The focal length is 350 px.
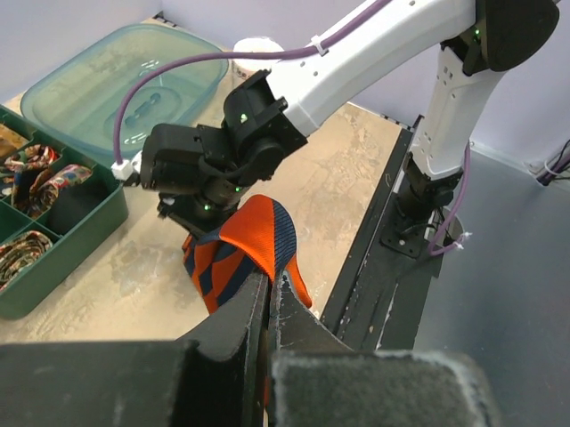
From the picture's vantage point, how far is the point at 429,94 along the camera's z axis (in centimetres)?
77.9

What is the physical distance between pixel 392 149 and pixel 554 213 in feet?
1.174

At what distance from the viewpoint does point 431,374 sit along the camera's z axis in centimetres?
3.1

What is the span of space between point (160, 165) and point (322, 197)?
0.365 metres

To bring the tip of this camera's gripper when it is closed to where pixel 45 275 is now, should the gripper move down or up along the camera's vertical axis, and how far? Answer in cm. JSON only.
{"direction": "down", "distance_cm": 5.1}

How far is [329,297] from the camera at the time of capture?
1.770 feet

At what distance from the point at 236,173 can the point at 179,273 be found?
241 millimetres

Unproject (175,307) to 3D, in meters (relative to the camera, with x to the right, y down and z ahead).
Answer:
(-0.163, 0.130, 0.492)

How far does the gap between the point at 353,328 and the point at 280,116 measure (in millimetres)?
341

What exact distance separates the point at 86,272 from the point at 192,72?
19.09 inches

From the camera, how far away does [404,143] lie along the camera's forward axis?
77.3 cm

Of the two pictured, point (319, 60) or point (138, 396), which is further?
point (319, 60)

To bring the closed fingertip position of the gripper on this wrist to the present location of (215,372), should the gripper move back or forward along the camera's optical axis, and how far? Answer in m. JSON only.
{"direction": "back", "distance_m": 0.105}

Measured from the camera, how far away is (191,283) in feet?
1.693

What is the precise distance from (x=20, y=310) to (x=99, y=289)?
90mm

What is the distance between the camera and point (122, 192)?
502 mm

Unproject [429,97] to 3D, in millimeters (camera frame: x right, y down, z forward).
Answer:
(315, -270, 783)

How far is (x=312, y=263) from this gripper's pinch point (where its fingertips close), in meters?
0.425

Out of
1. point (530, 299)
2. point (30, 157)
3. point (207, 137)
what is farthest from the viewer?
point (530, 299)

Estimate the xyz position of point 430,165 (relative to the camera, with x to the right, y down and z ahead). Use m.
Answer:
(0.200, -0.072, 0.495)

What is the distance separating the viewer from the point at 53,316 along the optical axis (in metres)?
0.459

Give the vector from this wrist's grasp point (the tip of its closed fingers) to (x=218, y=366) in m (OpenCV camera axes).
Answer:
(-0.001, -0.006, -0.107)

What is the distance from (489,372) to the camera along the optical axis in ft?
1.663

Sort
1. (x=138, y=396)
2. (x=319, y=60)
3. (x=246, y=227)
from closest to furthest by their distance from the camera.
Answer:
1. (x=138, y=396)
2. (x=246, y=227)
3. (x=319, y=60)

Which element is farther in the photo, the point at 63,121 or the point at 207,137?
the point at 63,121

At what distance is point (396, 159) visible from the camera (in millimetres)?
740

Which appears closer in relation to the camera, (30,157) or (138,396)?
(138,396)
